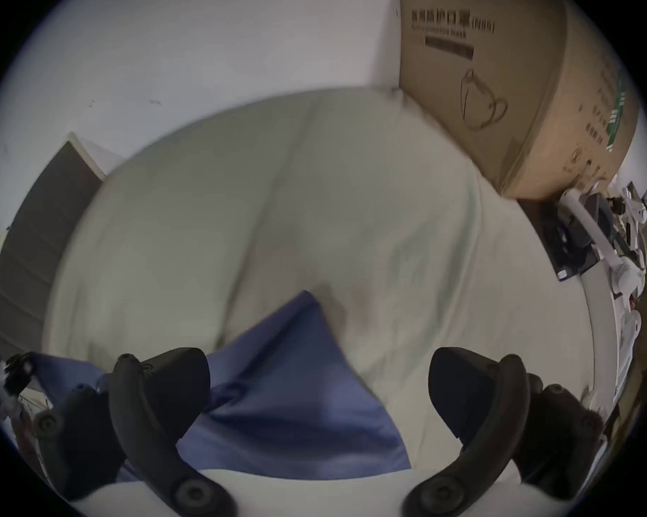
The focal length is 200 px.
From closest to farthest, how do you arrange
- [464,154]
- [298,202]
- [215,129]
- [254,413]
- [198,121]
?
[254,413] < [298,202] < [464,154] < [215,129] < [198,121]

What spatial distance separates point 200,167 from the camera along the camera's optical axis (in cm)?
33.5

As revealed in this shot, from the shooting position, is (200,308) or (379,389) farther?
(200,308)

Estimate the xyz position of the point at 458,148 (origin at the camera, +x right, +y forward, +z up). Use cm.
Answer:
(27.9, 31.5, 22.4)

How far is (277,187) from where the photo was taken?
27.6 centimetres

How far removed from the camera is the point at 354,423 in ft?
0.45

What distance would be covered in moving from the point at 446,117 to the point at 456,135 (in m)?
0.07

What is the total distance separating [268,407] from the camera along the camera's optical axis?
142mm

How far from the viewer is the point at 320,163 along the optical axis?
29.5 cm

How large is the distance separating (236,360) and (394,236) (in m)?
0.21

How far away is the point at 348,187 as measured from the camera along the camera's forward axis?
26.5 cm

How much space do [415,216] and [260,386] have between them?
25.4 cm

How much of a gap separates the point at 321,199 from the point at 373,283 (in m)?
0.13

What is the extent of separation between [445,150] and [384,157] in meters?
0.14

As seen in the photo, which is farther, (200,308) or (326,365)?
(200,308)

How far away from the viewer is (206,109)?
1.799ft

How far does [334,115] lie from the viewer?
385 mm

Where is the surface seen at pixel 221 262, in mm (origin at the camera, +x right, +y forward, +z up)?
(-123, 224, -5)

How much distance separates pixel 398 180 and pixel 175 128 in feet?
2.69

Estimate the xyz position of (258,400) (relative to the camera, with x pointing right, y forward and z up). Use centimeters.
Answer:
(-5.6, 14.6, -12.7)

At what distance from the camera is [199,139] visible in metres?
0.41

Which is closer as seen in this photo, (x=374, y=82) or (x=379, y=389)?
(x=379, y=389)

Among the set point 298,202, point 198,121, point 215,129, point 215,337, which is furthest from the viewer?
point 198,121
